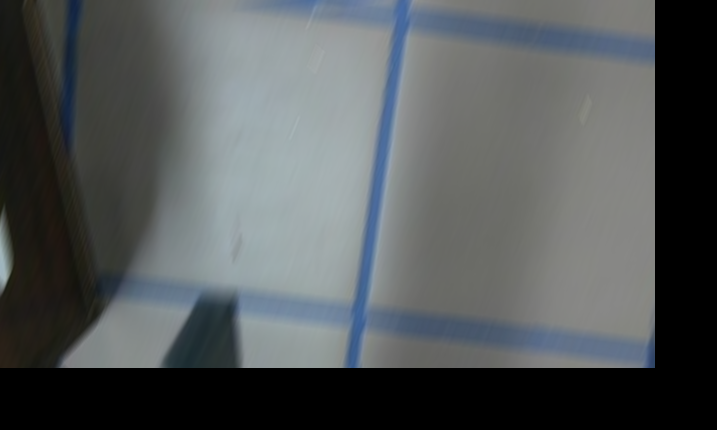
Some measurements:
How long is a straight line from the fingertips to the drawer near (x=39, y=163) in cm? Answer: The gap is 40.8 cm.
